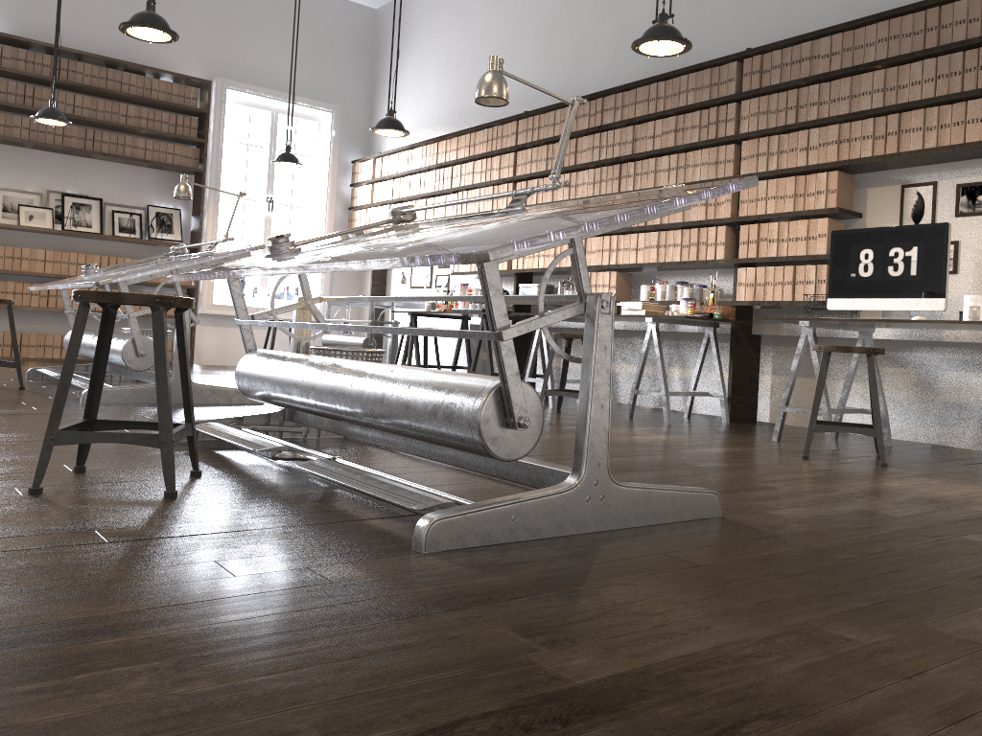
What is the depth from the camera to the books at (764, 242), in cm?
542.3
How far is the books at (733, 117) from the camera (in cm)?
567.6
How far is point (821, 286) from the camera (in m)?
5.05
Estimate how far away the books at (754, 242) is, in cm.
548.0
